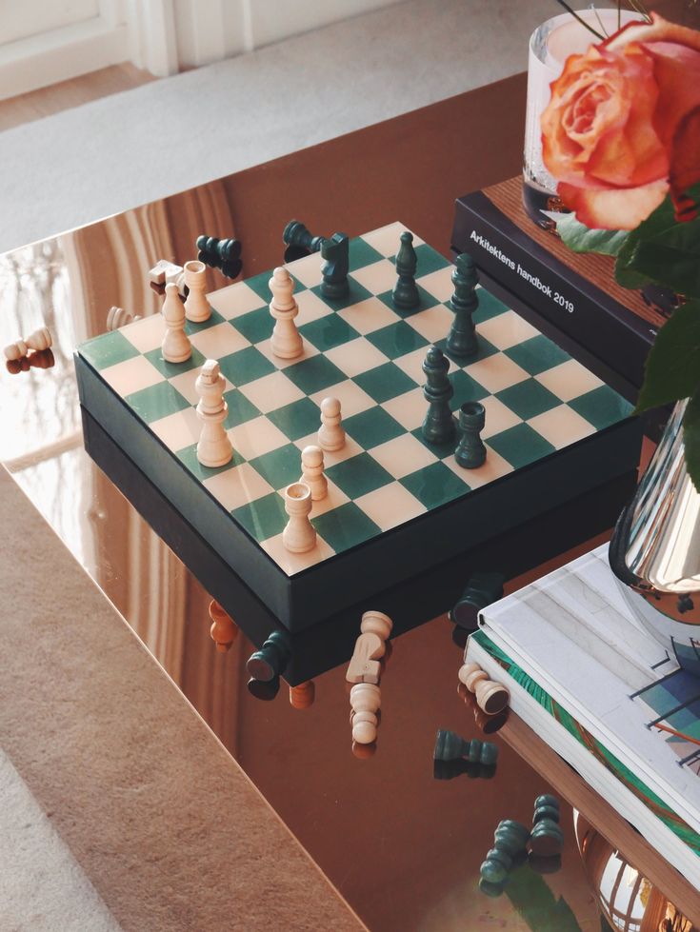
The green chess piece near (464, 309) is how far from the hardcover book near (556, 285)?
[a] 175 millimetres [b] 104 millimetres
b
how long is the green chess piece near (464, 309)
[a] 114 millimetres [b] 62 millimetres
b
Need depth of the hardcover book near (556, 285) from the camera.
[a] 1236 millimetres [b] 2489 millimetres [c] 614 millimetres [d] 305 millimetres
a
